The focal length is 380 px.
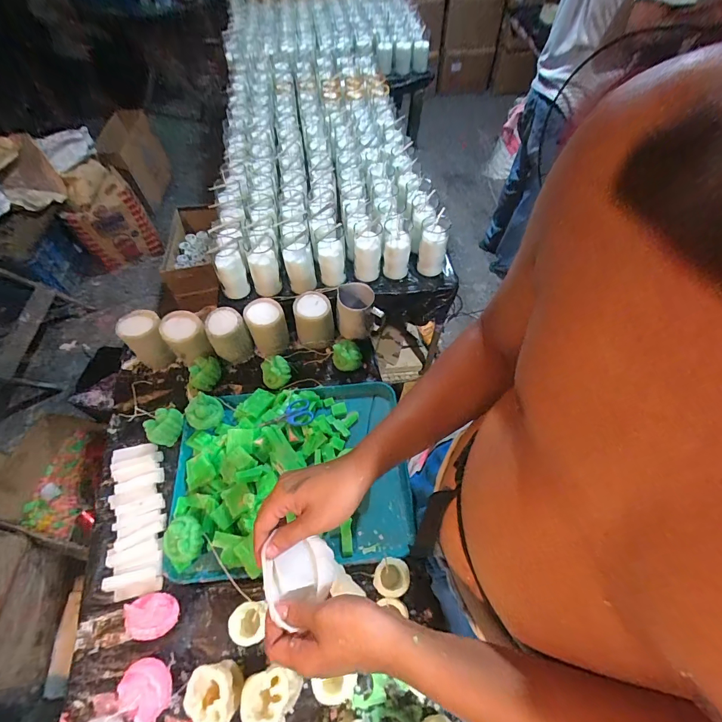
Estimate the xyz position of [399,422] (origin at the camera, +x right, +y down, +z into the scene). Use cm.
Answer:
(4.5, 7.2, 43.9)

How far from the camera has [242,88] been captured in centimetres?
132.3

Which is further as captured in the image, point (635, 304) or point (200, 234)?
point (200, 234)

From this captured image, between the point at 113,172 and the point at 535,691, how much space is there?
2353 mm

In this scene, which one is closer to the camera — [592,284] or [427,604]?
[592,284]

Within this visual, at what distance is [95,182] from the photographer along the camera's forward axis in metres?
1.666

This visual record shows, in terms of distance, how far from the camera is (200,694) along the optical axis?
20.34 inches

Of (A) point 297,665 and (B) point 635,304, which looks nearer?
(B) point 635,304

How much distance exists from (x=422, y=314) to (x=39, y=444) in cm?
133.6

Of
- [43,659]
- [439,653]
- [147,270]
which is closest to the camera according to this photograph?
[439,653]

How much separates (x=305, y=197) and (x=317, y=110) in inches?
21.66

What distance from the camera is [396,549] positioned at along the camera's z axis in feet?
2.129

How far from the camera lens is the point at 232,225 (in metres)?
0.838

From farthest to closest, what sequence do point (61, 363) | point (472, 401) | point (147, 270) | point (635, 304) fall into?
point (147, 270) → point (61, 363) → point (472, 401) → point (635, 304)

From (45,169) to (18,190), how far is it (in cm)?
14.4

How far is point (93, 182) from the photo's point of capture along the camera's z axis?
1.661m

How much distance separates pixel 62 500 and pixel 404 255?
1.370 m

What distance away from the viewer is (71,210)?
1608 millimetres

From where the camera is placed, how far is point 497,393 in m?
0.444

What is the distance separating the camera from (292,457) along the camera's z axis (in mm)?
711

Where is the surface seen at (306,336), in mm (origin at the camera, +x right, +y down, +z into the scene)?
(-123, -56, 844)

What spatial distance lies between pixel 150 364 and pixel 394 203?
68.9 cm

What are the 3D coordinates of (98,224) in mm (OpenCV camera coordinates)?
(-1184, -615, 1695)
